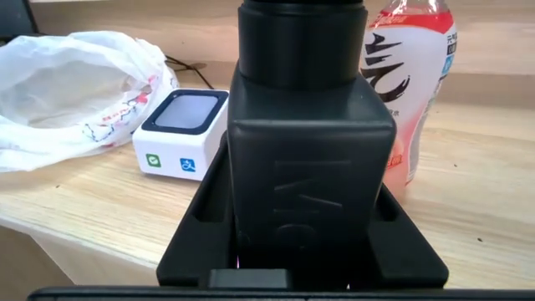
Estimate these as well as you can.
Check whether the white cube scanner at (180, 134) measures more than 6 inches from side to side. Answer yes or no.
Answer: no
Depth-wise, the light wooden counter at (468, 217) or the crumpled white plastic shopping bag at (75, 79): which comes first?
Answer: the light wooden counter
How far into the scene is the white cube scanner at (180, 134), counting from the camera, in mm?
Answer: 303 millimeters
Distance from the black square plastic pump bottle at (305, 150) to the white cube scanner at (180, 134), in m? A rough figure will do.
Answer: 0.27 meters
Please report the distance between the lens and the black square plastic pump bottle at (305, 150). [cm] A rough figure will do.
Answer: 6 centimeters
